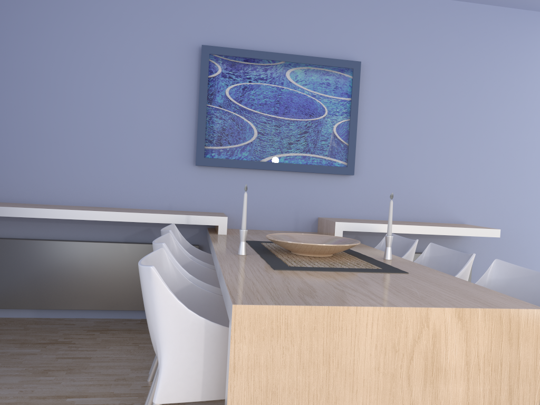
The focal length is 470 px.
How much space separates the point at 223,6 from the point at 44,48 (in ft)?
4.45

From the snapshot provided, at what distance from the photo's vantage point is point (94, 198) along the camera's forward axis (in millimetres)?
3485

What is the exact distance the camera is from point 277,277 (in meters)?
1.76

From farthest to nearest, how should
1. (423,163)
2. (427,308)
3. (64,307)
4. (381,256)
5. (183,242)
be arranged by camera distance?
(423,163) → (64,307) → (183,242) → (381,256) → (427,308)

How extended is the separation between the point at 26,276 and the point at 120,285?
66cm

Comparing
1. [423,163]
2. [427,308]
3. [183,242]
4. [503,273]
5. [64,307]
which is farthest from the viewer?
[423,163]

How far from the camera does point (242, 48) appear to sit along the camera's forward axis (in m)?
3.62

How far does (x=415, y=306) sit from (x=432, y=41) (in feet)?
10.1

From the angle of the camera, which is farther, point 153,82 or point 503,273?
point 153,82

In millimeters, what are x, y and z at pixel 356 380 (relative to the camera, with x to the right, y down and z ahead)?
(257, 530, 1394)

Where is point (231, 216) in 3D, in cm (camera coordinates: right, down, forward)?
(-30, 11, 366)

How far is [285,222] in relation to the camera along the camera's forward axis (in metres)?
3.73

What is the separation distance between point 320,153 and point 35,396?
2476mm

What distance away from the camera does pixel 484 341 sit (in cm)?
146

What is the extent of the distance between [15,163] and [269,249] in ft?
6.88

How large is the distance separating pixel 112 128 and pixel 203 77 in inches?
30.7

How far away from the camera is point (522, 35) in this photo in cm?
400

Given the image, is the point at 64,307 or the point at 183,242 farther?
the point at 64,307

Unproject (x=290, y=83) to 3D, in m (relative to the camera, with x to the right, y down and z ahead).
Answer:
(0.16, -0.93, 3.62)

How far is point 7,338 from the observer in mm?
2990

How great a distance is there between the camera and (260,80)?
11.8 feet

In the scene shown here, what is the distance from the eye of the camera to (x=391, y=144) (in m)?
3.85

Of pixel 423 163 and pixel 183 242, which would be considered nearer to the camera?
pixel 183 242
